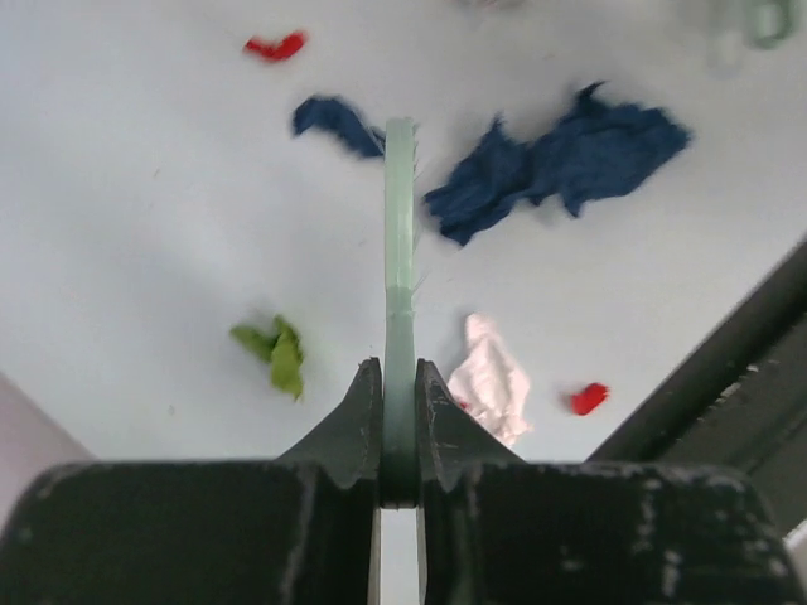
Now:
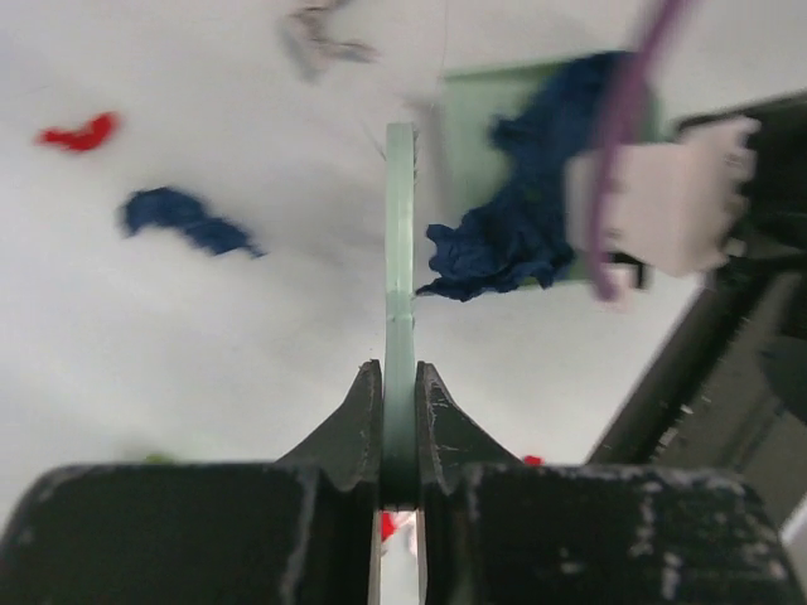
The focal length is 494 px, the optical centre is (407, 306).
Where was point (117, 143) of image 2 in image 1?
[301, 57]
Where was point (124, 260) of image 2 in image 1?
[287, 153]
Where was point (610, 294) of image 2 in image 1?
moved
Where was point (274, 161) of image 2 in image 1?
[424, 89]
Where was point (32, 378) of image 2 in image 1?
[195, 239]
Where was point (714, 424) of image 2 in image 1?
[777, 388]
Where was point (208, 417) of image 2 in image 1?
[326, 297]
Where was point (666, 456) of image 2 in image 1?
[725, 409]
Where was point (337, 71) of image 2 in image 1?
[492, 20]
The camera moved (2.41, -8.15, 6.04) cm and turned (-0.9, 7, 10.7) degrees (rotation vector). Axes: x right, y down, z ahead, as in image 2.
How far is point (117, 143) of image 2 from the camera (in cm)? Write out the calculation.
Match in image 1: (301, 57)
Lens distortion: small
Corrected for the turn = (301, 57) rotated by (0.9, -7, -10.7) degrees = (187, 68)
Disparity in y = 68 − 143 = -75 px
Pixels from centre = 68 − 306 = -238 px
Depth = (focal length × move down − pixels from centre × move ahead) ÷ disparity = (494 × (-8.15) − (-238) × 6.04) ÷ (-75) = (-4026.1 − (-1437.52)) ÷ (-75) = -2588.58 ÷ (-75) = 34.5 cm
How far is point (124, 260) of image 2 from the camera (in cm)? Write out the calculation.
Match in image 1: (287, 153)
Lens distortion: small
Corrected for the turn = (287, 153) rotated by (0.9, -7, -10.7) degrees = (192, 170)
Disparity in y = 170 − 260 = -90 px
Pixels from centre = 170 − 306 = -136 px
Depth = (focal length × move down − pixels from centre × move ahead) ÷ disparity = (494 × (-8.15) − (-136) × 6.04) ÷ (-90) = (-4026.1 − (-821.44)) ÷ (-90) = -3204.66 ÷ (-90) = 35.6 cm
